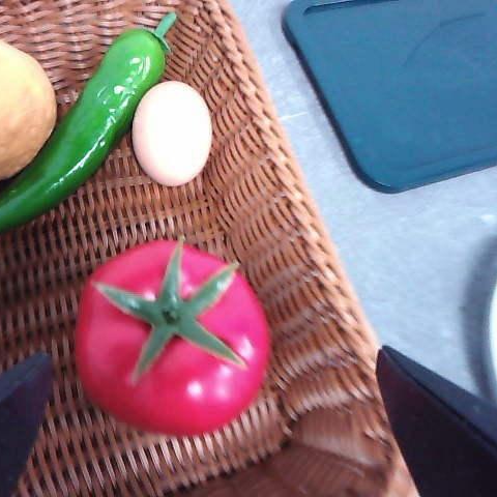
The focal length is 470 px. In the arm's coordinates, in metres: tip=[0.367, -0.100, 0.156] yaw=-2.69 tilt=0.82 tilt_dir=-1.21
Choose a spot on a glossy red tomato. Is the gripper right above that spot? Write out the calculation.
Glossy red tomato: at (191, 390)
Spot straight below the gripper: (204, 396)
Gap right in the image ≈ -0.006 m
Gap up in the image ≈ 0.002 m
Image right, in the arm's axes = (cos(yaw), sin(yaw)) = (cos(-2.69), sin(-2.69)) = (-0.900, -0.436)
Image up, in the arm's axes = (-sin(yaw), cos(yaw)) = (0.436, -0.900)
Move = gap right · image right + gap up · image up = -0.006 · (-0.900, -0.436) + 0.002 · (0.436, -0.900) = (0.006, 0.001) m
New position = tip + move = (0.367, -0.100) + (0.006, 0.001) = (0.373, -0.099) m
Length of the move = √(0.006² + 0.001²) = 0.006 m
Lined up (within 0.02 m)? 0.006 < 0.02, so yes
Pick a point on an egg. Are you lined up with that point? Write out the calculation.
Egg: at (172, 129)
Spot straight below the gripper: (204, 396)
Gap right in the image ≈ -0.017 m
Gap up in the image ≈ 0.136 m
Image right, in the arm's axes = (cos(yaw), sin(yaw)) = (cos(-2.69), sin(-2.69)) = (-0.900, -0.436)
Image up, in the arm's axes = (-sin(yaw), cos(yaw)) = (0.436, -0.900)
Move = gap right · image right + gap up · image up = -0.017 · (-0.900, -0.436) + 0.136 · (0.436, -0.900) = (0.075, -0.115) m
New position = tip + move = (0.367, -0.100) + (0.075, -0.115) = (0.442, -0.215) m
Length of the move = √(0.075² + (-0.115)²) = 0.137 m
Lined up (within 0.02 m)? 0.137 ≥ 0.02, so no
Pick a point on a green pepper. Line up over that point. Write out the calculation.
Green pepper: at (96, 123)
Spot straight below the gripper: (204, 396)
Gap right in the image ≈ -0.058 m
Gap up in the image ≈ 0.145 m
Image right, in the arm's axes = (cos(yaw), sin(yaw)) = (cos(-2.69), sin(-2.69)) = (-0.900, -0.436)
Image up, in the arm's axes = (-sin(yaw), cos(yaw)) = (0.436, -0.900)
Move = gap right · image right + gap up · image up = -0.058 · (-0.900, -0.436) + 0.145 · (0.436, -0.900) = (0.115, -0.105) m
New position = tip + move = (0.367, -0.100) + (0.115, -0.105) = (0.482, -0.205) m
Length of the move = √(0.115² + (-0.105)²) = 0.156 m
Lined up before moving (within 0.02 m)? 0.156 ≥ 0.02, so no
